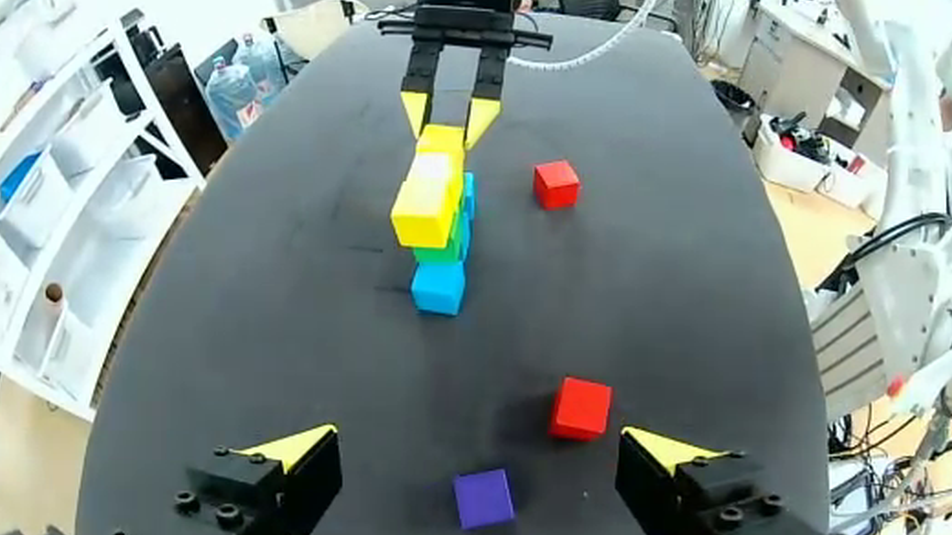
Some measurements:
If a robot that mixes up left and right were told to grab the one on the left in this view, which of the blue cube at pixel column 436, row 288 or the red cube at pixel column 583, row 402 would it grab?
the red cube
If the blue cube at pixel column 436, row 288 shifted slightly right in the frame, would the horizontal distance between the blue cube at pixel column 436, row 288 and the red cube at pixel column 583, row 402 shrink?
yes
